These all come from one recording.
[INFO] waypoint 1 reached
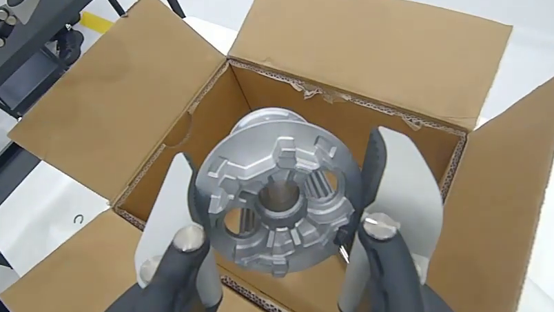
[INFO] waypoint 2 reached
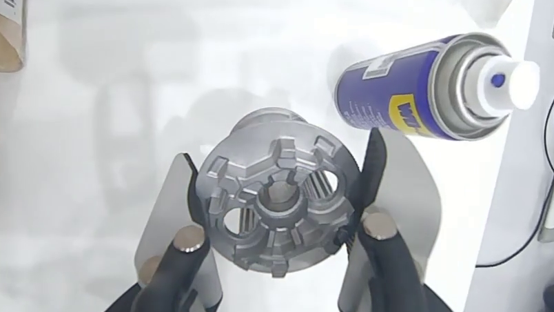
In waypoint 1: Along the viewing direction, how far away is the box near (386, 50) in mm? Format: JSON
{"value_mm": 356}
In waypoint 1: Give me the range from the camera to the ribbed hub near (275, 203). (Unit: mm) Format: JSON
{"value_mm": 109}
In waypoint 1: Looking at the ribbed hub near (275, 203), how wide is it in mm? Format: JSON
{"value_mm": 48}
